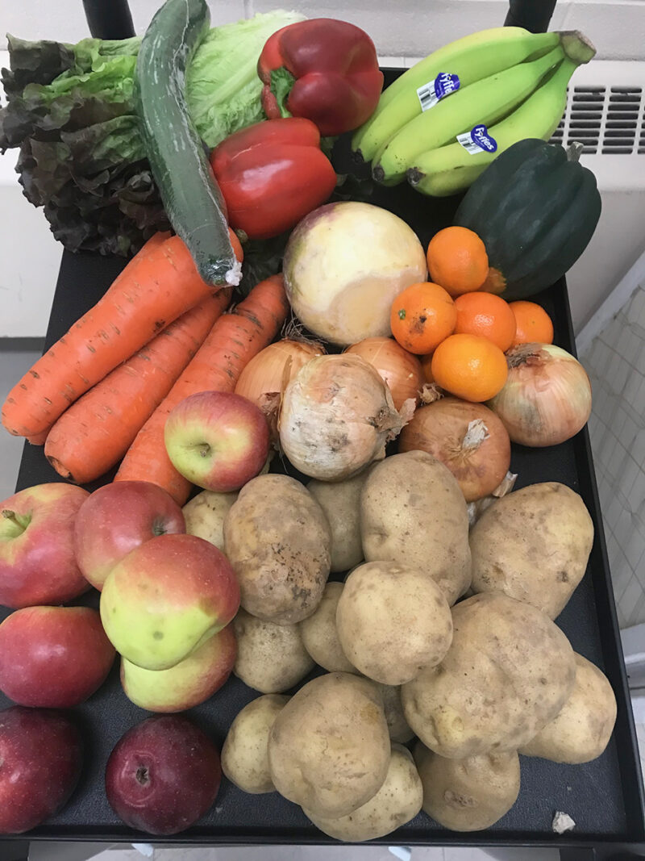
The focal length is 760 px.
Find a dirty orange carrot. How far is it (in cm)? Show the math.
Location: (207, 376)
Opposite edges: (135, 479), (281, 277)
Apparent span = √((281 - 135)² + (479 - 277)²) = 249 px
Physical span ≈ 18.8 cm
Distance from the camera = focal length · physical span / apparent span = 760 · 18.8 / 249 = 57.4 cm
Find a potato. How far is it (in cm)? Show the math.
Location: (492, 680)
Opposite edges: (425, 744), (551, 620)
Apparent span = √((551 - 425)² + (744 - 620)²) = 177 px
Physical span ≈ 9.4 cm
Distance from the camera = focal length · physical span / apparent span = 760 · 9.4 / 177 = 40.4 cm
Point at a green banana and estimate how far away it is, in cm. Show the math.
Location: (450, 61)
Opposite edges: (351, 139), (558, 34)
Apparent span = √((558 - 351)² + (139 - 34)²) = 232 px
Physical span ≈ 18.2 cm
Distance from the camera = focal length · physical span / apparent span = 760 · 18.2 / 232 = 59.6 cm
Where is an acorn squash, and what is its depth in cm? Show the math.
Location: (531, 215)
Opposite edges: (505, 298), (554, 144)
Apparent span = √((554 - 505)² + (298 - 144)²) = 162 px
Physical span ≈ 11.7 cm
Distance from the camera = focal length · physical span / apparent span = 760 · 11.7 / 162 = 54.9 cm
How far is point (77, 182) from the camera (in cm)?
56.3
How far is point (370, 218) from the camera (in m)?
0.554
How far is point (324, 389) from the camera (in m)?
0.467
